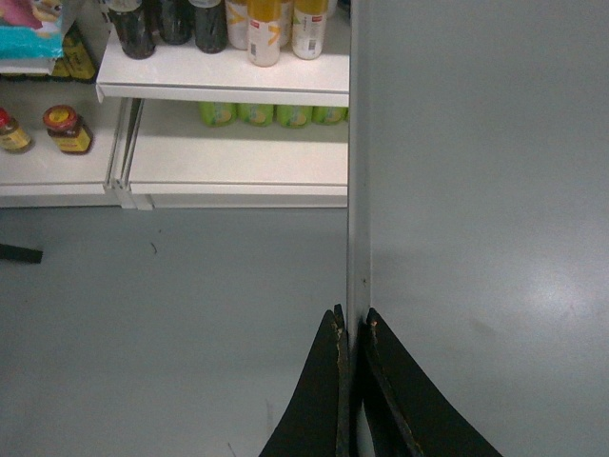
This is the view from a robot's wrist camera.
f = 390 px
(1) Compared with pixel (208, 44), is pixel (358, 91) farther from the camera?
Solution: no
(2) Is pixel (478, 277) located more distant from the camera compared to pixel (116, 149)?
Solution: no
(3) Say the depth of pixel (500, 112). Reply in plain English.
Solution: 130 mm, roughly.
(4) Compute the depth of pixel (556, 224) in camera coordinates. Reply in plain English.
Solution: It's 119 mm away.
